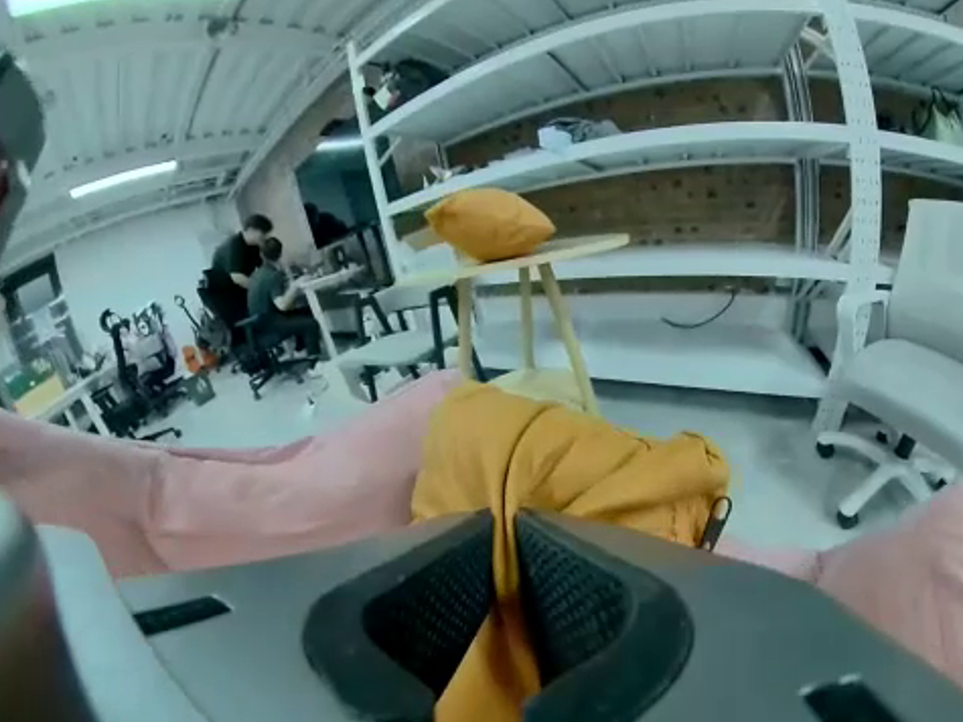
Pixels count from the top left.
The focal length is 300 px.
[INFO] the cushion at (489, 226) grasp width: 4.6 inches
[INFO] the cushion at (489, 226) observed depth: 17.7 inches
